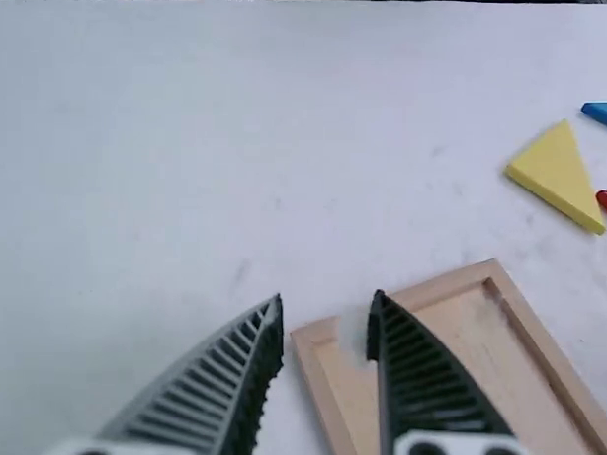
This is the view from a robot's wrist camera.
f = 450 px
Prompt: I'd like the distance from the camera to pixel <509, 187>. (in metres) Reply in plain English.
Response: Its depth is about 0.27 m.

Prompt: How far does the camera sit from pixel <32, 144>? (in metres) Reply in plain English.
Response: Its depth is about 0.28 m.

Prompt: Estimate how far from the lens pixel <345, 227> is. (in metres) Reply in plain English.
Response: About 0.25 m.

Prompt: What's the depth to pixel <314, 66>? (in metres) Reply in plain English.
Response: Its depth is about 0.32 m.

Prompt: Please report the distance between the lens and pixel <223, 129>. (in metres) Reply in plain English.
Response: I'd say 0.29 m.

